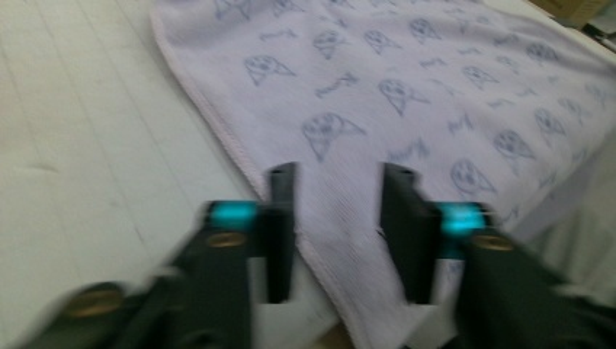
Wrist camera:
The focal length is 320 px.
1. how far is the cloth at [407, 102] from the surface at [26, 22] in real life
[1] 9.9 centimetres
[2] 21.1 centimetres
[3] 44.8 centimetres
[2]
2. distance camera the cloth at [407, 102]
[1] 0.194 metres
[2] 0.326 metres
[1]
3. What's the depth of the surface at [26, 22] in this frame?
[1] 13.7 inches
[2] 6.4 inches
[2]
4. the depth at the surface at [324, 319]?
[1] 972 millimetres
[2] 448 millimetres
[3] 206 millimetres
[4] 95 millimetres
[4]
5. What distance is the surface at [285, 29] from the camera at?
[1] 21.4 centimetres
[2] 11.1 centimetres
[1]
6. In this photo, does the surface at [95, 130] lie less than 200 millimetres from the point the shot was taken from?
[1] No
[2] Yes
[2]
